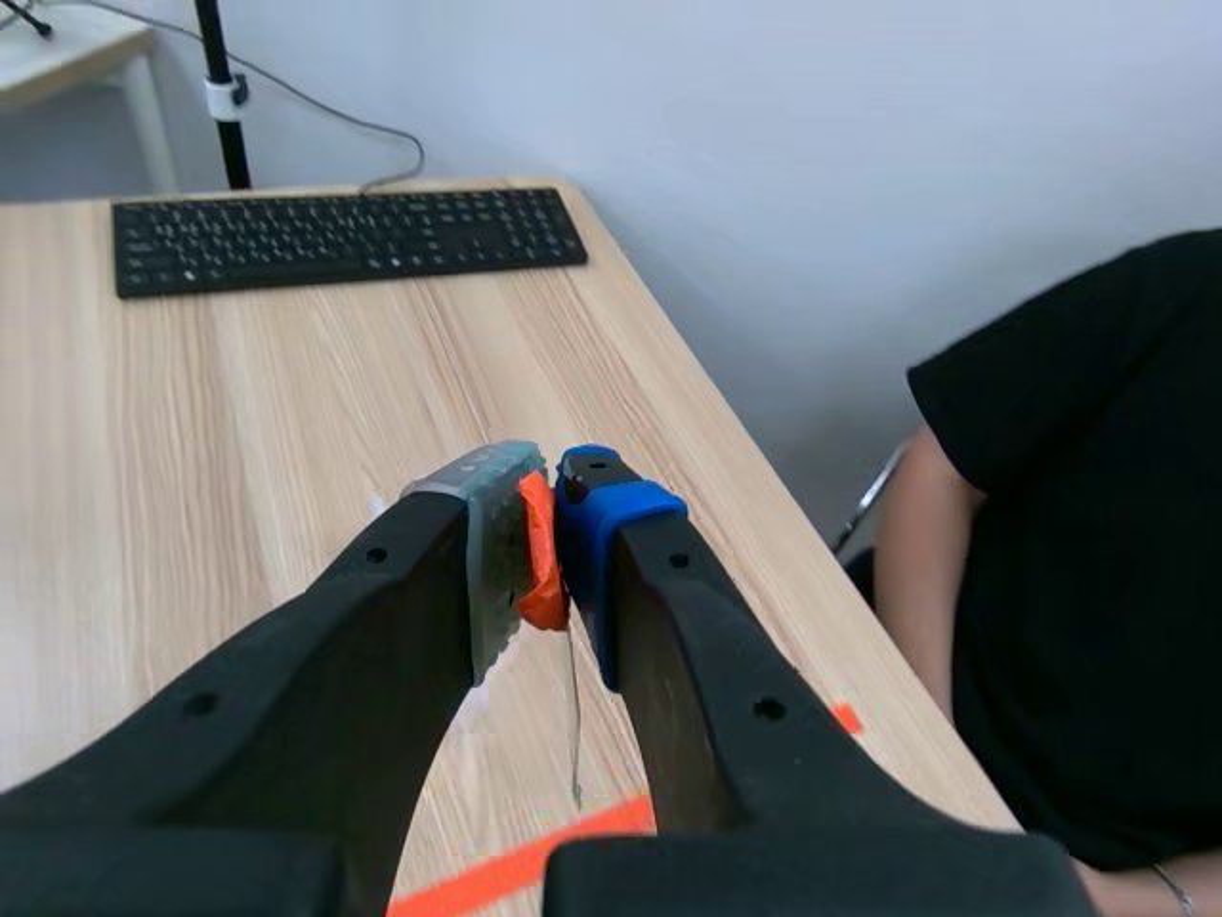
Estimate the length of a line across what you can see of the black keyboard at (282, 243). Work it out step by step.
Actual span: about 40.8 cm
Edge pixels: (116, 250), (575, 231)
Span in the image = sqrt((575 - 116)^2 + (250 - 231)^2) = 459 px
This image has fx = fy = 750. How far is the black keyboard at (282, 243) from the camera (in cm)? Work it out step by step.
Depth = focal length * actual span / span in the image = 750 * 40.8 / 459 = 66.7 cm
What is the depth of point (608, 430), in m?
0.621
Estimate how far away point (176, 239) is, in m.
0.638
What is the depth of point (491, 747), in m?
0.441
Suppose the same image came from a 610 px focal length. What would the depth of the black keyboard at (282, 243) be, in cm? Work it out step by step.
Depth = focal length * actual span / span in the image = 610 * 40.8 / 459 = 54.2 cm
